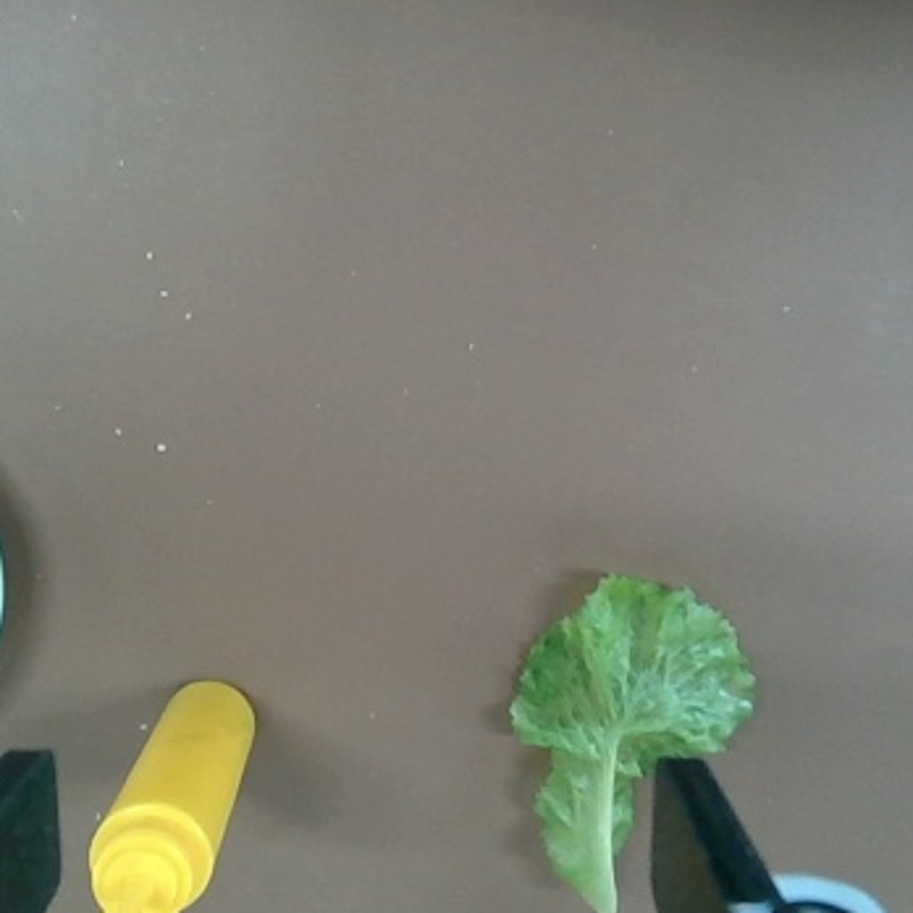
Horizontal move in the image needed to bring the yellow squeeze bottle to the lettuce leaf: right.
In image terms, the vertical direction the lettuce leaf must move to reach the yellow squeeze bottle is down.
